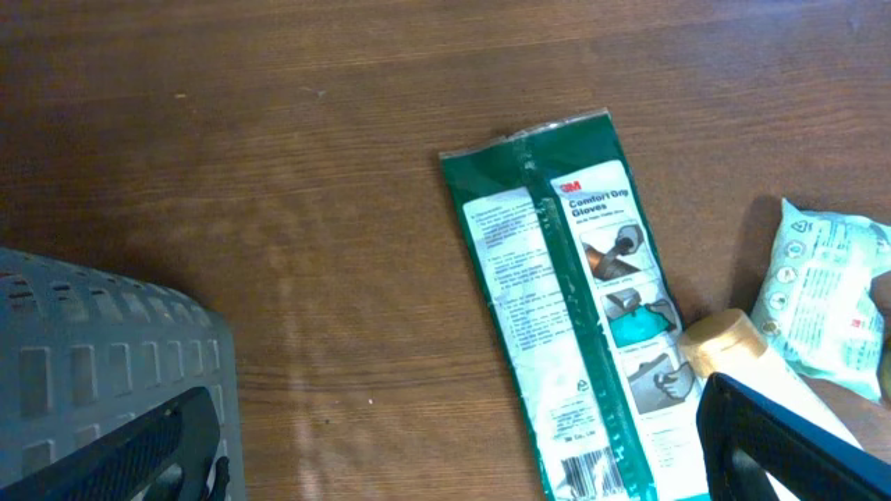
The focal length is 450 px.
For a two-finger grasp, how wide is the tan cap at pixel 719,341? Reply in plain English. Looks like 4.6 centimeters.
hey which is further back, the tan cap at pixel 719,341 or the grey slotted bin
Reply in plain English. That's the tan cap.
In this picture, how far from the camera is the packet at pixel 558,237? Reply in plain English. It's 33.9 centimeters away.
